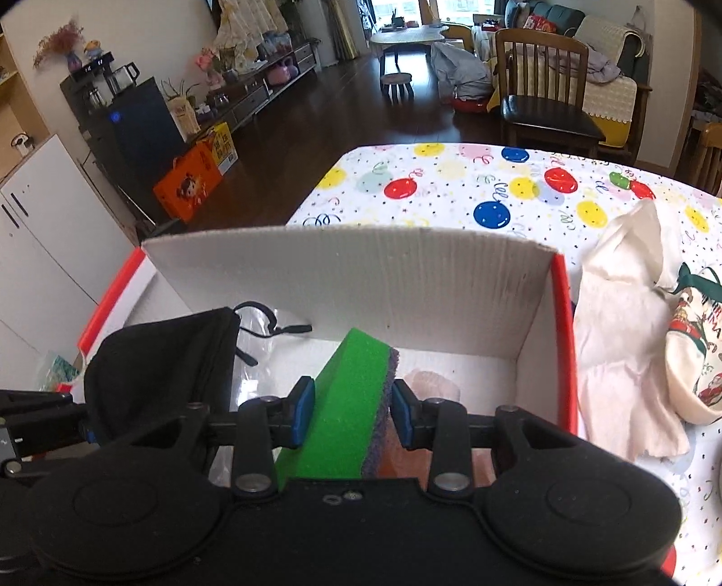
- what depth is point (393, 249) at
Report lengths in millimetres. Leave out the unit.
= 180
- For point (343, 101) and point (275, 417), whose distance to the camera is larger?
= point (343, 101)
- Find the distance between point (455, 212) and the camera. Report lengths in millimetres. Leave out the unit.
= 327
- Find the distance between point (539, 216) and the camera. Report lengths in millimetres. Leave out the unit.
= 303
- Quick check: how far is point (539, 216) from point (393, 249)? Report lengths in millimetres. Leave out the unit.
= 219
- Report the depth value at point (422, 122). Report lengths in millimetres. Leave out the unit.
= 1987
- Does point (403, 70) sit beyond the 2000 millimetres mark from the camera?
= Yep
